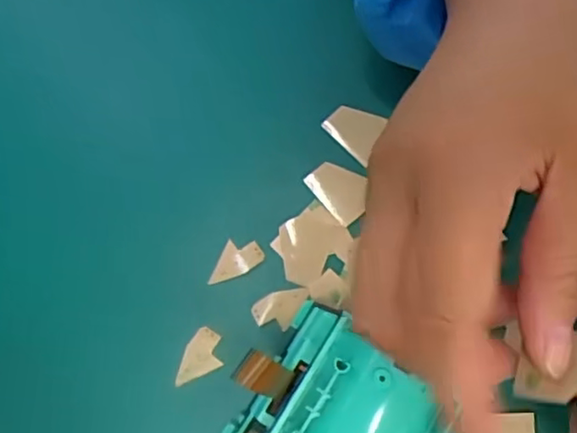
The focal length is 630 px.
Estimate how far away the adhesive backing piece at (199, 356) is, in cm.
26.7
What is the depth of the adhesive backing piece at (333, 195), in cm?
28.6
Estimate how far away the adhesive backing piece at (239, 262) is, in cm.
27.8
